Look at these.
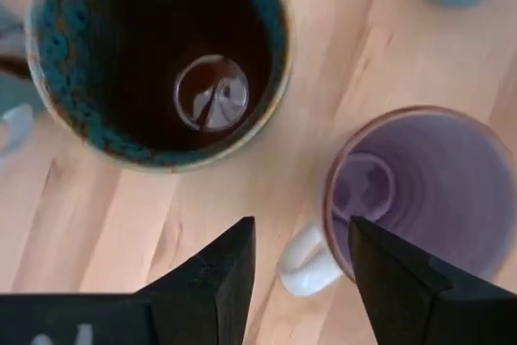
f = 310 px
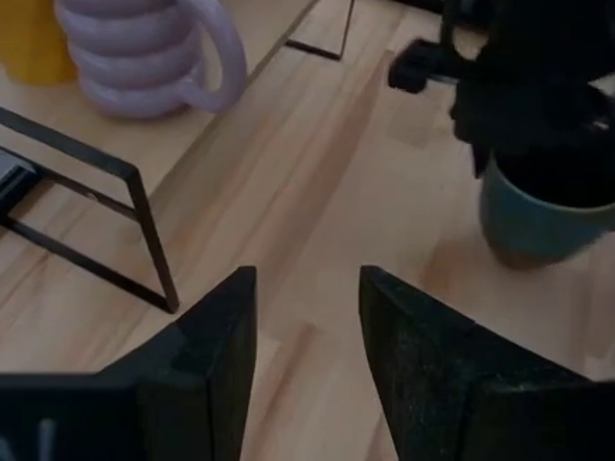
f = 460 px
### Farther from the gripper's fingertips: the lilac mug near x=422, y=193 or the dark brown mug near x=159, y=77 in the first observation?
dark brown mug

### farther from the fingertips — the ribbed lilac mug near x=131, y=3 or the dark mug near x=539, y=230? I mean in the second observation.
dark mug

